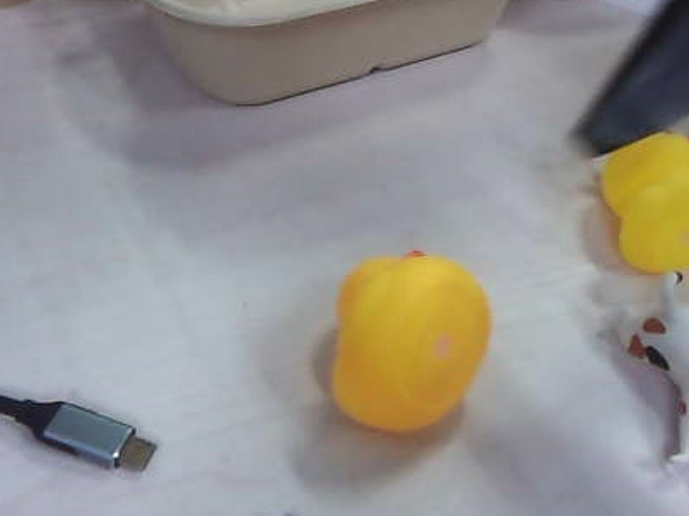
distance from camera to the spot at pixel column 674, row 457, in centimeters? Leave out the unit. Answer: 21.0
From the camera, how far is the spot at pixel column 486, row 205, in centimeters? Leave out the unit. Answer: 28.2
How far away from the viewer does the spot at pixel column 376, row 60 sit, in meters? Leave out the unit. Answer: 0.333
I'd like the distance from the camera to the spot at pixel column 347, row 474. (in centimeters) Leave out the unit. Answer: 20.5
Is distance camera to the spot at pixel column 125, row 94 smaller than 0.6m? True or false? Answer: True.
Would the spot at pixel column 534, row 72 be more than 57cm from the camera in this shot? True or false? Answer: False.
